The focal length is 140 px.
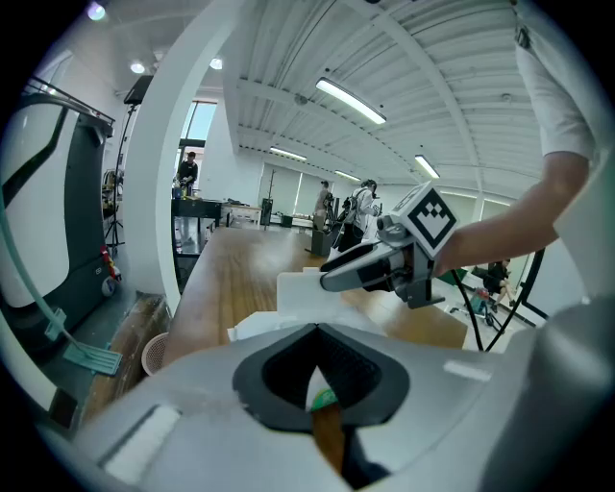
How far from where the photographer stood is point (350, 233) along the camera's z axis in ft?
6.552

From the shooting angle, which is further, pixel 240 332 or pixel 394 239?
pixel 394 239

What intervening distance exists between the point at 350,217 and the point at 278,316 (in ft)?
6.325

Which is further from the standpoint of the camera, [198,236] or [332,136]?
[332,136]

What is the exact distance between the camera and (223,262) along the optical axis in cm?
37.2

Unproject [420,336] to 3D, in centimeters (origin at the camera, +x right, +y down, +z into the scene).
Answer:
(22.4, 18.1, 22.8)

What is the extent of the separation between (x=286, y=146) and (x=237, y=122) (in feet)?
5.664

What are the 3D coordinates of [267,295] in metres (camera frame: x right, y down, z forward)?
(-0.089, 0.097, 0.285)

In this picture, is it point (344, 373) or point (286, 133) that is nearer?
point (344, 373)

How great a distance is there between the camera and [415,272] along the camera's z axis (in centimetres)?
14.1

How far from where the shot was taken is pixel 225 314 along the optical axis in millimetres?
205

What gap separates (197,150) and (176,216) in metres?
5.537

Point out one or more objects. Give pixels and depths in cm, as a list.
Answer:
- pack [307, 293]: 18.0 cm

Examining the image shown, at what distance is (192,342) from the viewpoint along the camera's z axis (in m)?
0.138

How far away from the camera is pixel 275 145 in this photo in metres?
3.952

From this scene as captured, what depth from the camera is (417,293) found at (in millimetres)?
167

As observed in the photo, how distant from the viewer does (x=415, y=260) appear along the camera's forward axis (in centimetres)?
14.0

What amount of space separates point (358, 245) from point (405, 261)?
9.2 cm
